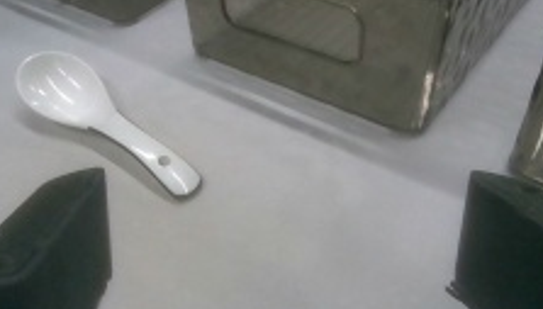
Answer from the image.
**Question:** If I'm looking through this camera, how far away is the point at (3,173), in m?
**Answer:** 0.260 meters

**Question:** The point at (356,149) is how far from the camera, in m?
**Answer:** 0.264 meters

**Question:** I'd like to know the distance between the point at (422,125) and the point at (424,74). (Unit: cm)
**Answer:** 3.2 centimeters

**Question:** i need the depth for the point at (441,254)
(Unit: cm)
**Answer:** 21.9 centimeters

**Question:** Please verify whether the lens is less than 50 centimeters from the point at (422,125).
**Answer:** yep

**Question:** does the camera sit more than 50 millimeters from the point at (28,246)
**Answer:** yep

